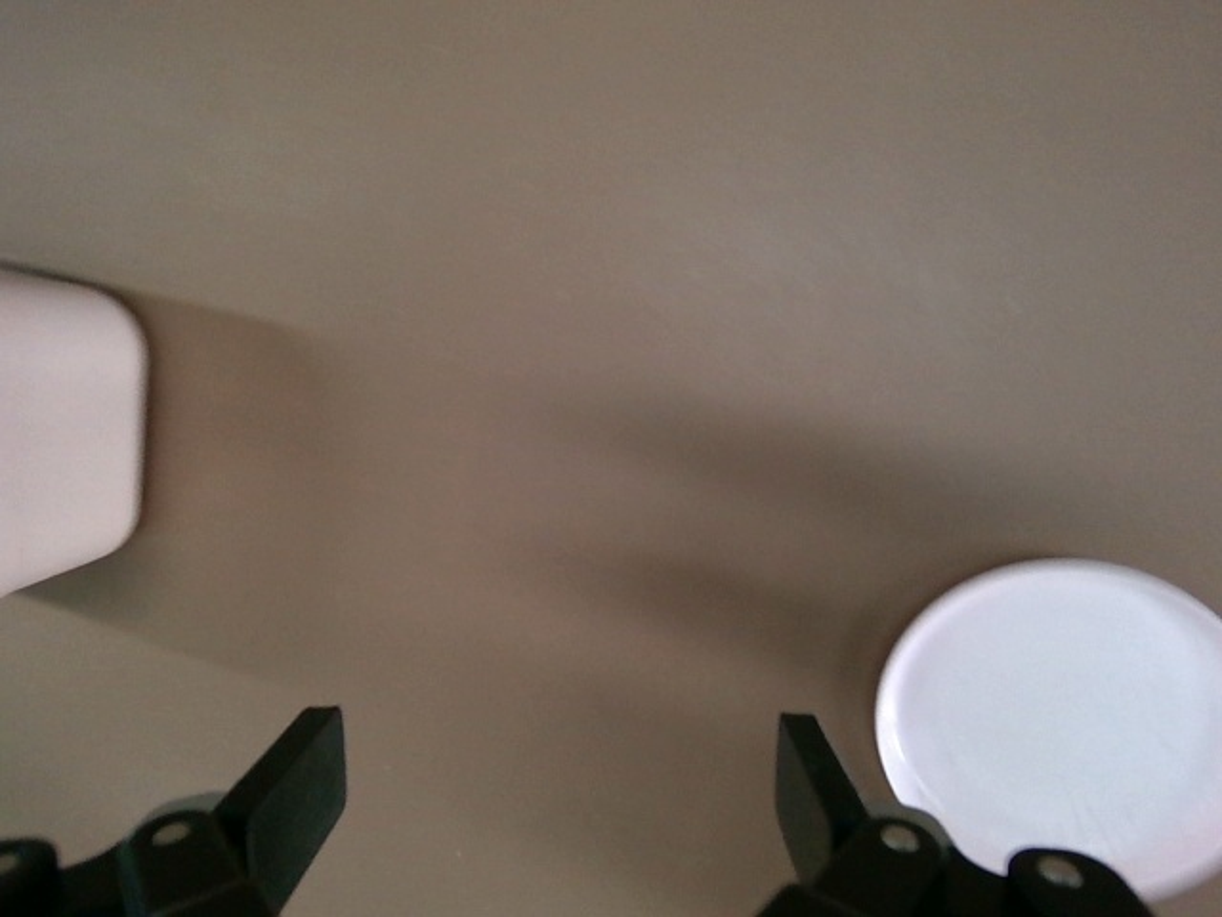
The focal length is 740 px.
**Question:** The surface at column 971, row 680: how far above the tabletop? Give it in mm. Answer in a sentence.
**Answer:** Its height is 0 mm.

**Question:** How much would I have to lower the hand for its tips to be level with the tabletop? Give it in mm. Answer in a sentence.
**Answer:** The drop is 277 mm.

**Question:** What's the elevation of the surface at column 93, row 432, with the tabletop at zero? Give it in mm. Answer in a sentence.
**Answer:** Its height is 52 mm.

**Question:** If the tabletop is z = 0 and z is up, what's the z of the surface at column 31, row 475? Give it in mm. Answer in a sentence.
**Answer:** It's 100 mm up.

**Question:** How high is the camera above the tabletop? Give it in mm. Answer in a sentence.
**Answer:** The camera is at 423 mm.

